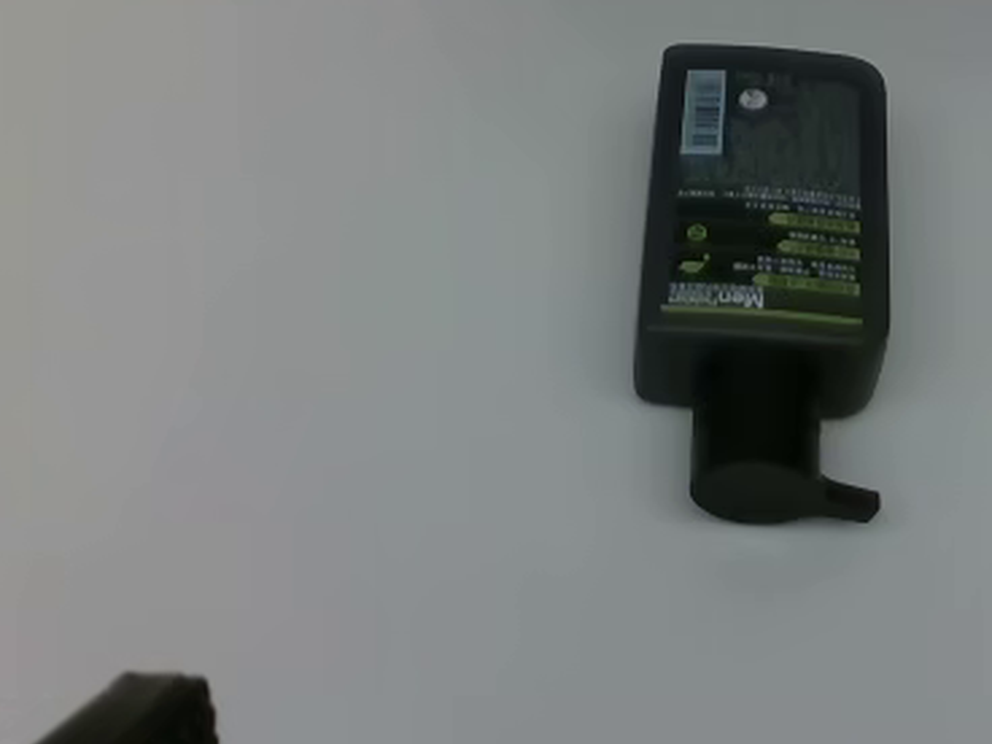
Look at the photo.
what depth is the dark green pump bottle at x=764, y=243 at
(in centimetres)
41.7
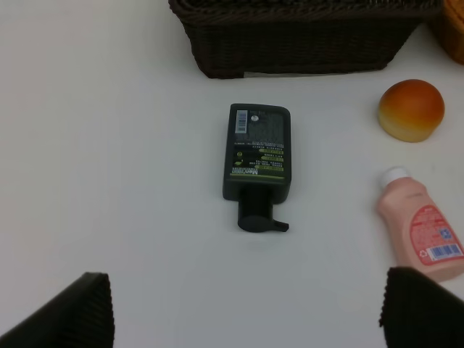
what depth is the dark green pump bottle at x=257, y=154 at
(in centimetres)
41.9
